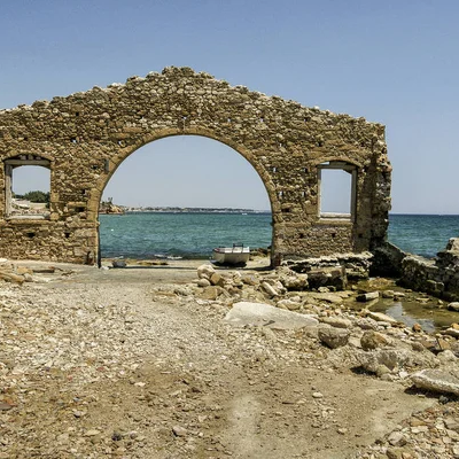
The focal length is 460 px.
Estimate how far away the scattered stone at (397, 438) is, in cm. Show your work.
Endpoints: (387, 438), (408, 438)
Physical span ≈ 19.1 cm
Span in pixels = 408 - 387 = 21 px
Depth = focal length · physical span / span in pixels = 460 · 19.1 / 21 = 418.4 cm
